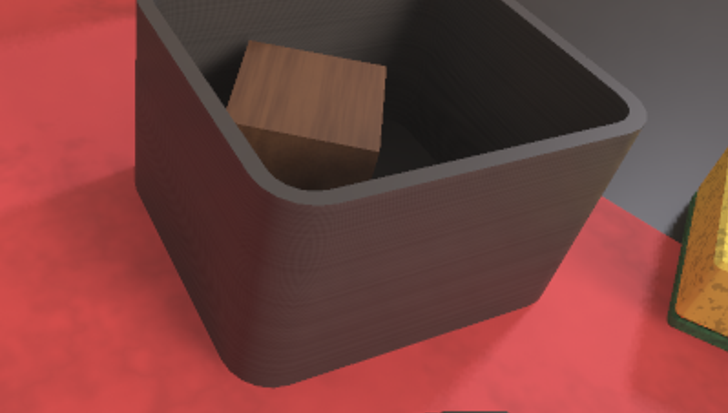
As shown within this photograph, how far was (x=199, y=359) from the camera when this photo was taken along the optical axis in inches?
10.24

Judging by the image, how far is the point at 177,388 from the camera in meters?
0.250

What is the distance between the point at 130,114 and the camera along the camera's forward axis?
1.150ft

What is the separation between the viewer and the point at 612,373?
300mm

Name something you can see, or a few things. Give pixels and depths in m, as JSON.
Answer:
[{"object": "bin", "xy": [389, 236], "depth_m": 0.229}, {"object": "cube", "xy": [309, 116], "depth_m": 0.278}]

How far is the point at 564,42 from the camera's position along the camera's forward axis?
29.5cm

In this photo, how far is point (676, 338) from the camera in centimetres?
32.1

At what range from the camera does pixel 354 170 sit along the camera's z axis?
277 mm

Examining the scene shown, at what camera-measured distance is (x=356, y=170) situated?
277mm
